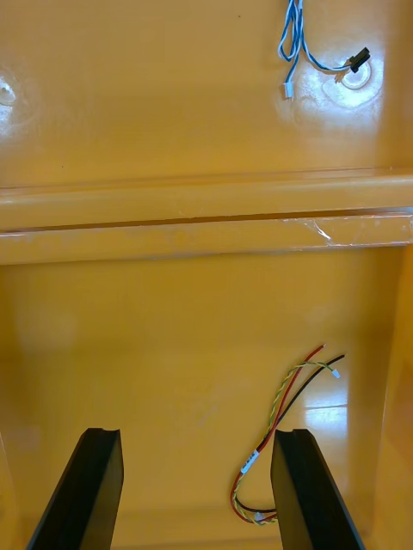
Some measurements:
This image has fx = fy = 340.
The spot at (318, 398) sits 26.1cm from the camera.
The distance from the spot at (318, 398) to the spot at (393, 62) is 23.3cm.
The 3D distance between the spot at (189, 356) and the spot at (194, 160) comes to 13.5cm.
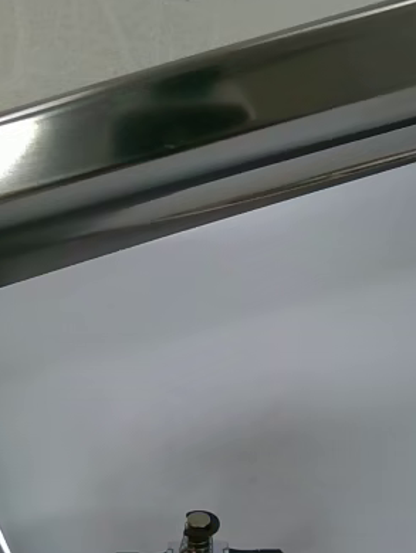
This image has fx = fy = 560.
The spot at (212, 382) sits 11.9cm from the camera.
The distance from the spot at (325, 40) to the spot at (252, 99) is 1.3cm.
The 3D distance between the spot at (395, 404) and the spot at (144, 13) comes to 9.6cm.
